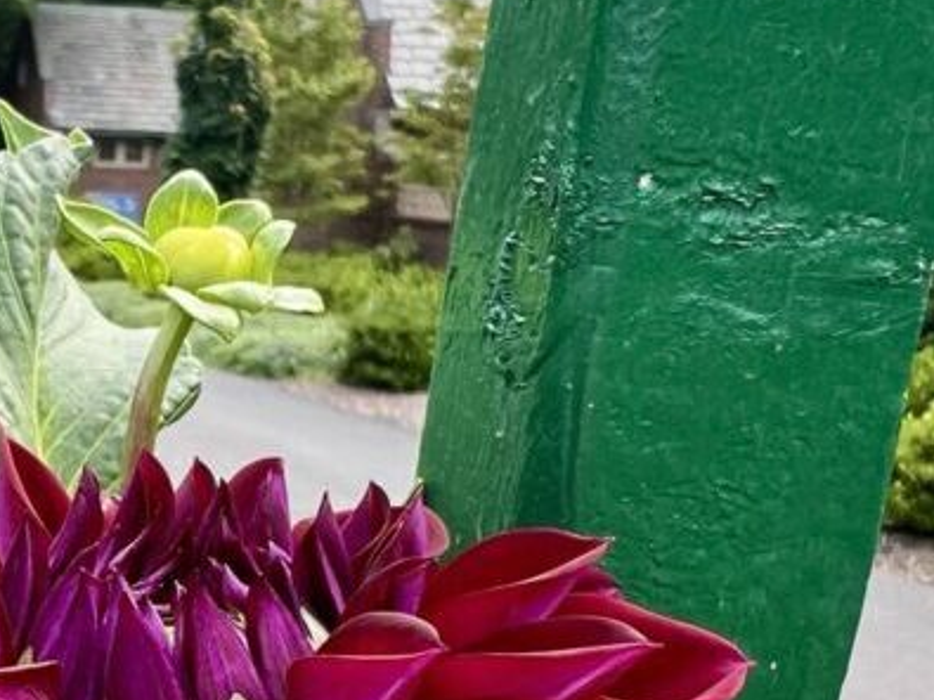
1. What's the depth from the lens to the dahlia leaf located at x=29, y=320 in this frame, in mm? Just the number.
581
